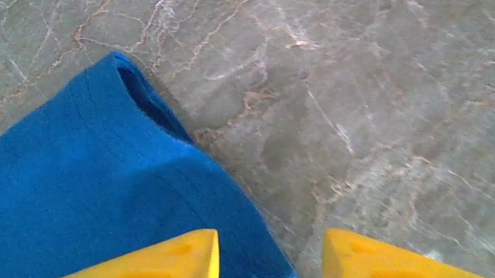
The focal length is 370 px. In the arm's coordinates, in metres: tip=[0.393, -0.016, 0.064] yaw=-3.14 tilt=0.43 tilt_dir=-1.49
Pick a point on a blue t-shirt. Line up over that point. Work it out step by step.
Blue t-shirt: at (99, 178)
Spot straight below the gripper: (276, 195)
Gap right in the image ~ -0.062 m
Gap up in the image ~ 0.008 m
Image right, in the arm's axes = (cos(yaw), sin(yaw)) = (cos(-3.14), sin(-3.14)) = (-1.000, -0.002)
Image up, in the arm's axes = (-sin(yaw), cos(yaw)) = (0.002, -1.000)
Move = gap right * image right + gap up * image up = -0.062 * (-1.000, -0.002) + 0.008 * (0.002, -1.000) = (0.062, -0.008) m
New position = tip + move = (0.393, -0.016) + (0.062, -0.008) = (0.455, -0.024) m
Length of the move = sqrt(0.062**2 + (-0.008)**2) = 0.063 m
Lined up before the move (within 0.02 m)? 0.063 >= 0.02, so no
